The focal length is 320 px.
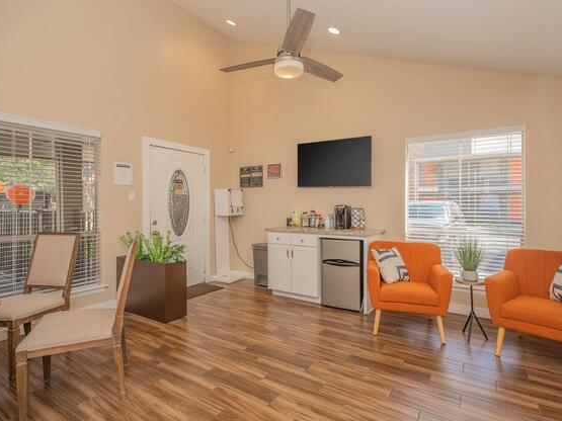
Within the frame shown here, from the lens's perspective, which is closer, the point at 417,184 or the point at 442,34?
the point at 442,34

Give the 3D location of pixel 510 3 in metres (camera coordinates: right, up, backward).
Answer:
(1.58, 1.42, -2.10)

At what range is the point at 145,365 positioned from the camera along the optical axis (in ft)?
8.82

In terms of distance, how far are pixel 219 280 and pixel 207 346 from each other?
8.02 feet

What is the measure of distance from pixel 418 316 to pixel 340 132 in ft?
8.76

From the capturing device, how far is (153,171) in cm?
466

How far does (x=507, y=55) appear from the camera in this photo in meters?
2.89

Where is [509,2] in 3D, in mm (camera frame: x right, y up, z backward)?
(1565, 1422, -2094)

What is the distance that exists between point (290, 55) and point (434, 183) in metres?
2.32

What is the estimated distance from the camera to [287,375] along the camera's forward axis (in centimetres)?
247

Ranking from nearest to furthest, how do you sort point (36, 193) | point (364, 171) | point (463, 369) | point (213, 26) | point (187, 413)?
point (187, 413) < point (463, 369) < point (36, 193) < point (364, 171) < point (213, 26)

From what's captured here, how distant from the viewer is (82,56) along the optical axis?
3.83 metres

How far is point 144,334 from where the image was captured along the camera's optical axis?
3331 millimetres

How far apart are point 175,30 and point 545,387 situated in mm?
5877

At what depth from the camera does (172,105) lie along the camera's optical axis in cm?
487

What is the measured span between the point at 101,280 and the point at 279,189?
2777 millimetres

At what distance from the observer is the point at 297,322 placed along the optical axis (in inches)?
141

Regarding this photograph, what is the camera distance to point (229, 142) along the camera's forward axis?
19.3 ft

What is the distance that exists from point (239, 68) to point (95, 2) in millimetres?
2204

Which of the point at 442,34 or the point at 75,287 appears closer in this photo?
the point at 442,34

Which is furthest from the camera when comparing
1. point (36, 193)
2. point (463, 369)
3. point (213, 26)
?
point (213, 26)

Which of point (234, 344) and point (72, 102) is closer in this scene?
point (234, 344)

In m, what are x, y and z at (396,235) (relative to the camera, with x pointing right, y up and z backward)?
(1.52, -0.33, -4.12)
